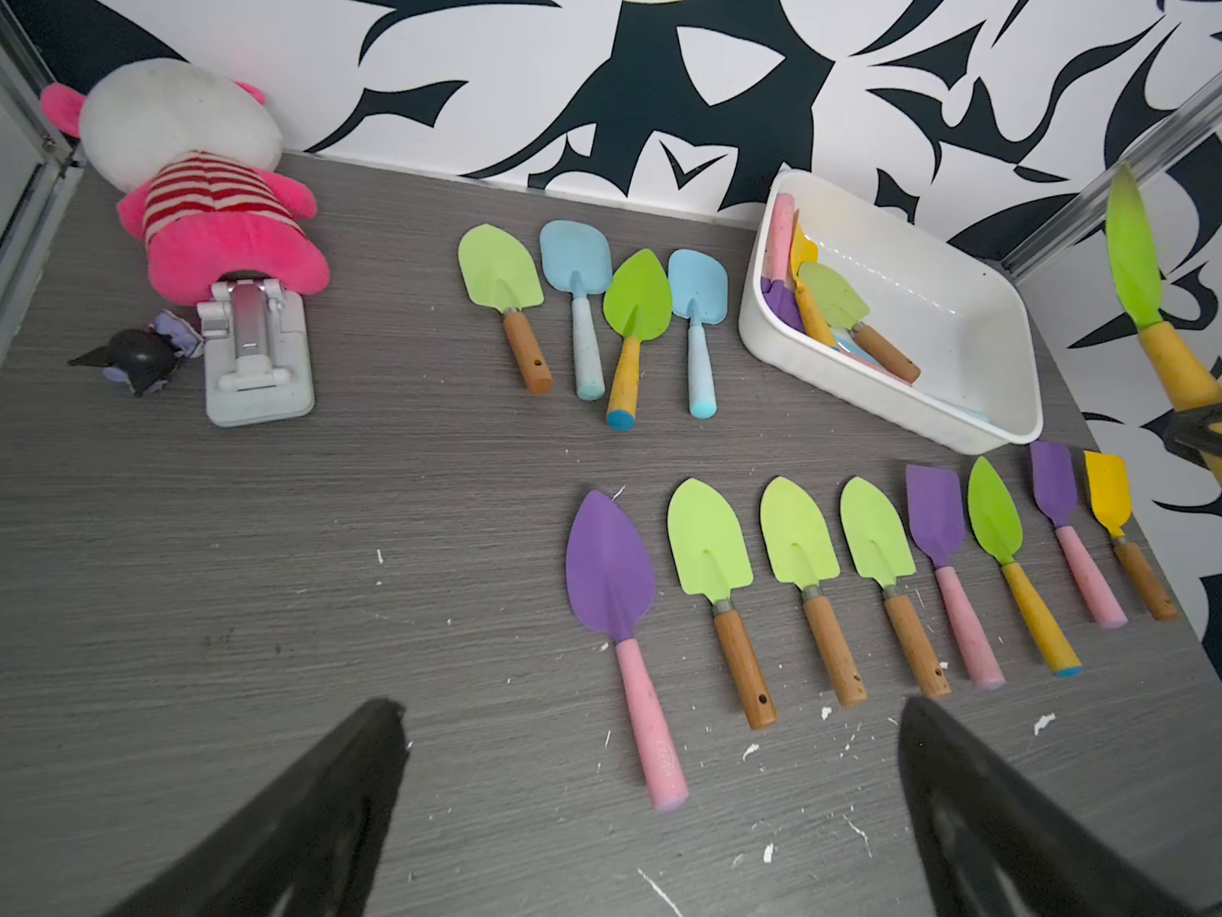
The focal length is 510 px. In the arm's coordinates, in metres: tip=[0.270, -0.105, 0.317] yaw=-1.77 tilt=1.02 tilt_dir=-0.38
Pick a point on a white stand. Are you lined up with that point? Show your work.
White stand: at (257, 357)
Spot straight below the gripper: (509, 749)
Error right in the picture ≈ -0.215 m
Error up in the picture ≈ 0.234 m
Picture right, in the arm's axes = (cos(yaw), sin(yaw)) = (cos(-1.77), sin(-1.77)) = (-0.198, -0.980)
Picture up, in the arm's axes = (-sin(yaw), cos(yaw)) = (0.980, -0.198)
Move = error right × picture right + error up × picture up = -0.215 × (-0.198, -0.980) + 0.234 × (0.980, -0.198) = (0.272, 0.164) m
Target = tip + move = (0.270, -0.105) + (0.272, 0.164) = (0.542, 0.059) m
Distance to move = √(0.272² + 0.164²) = 0.318 m
Lined up (within 0.02 m)? 0.318 ≥ 0.02, so no
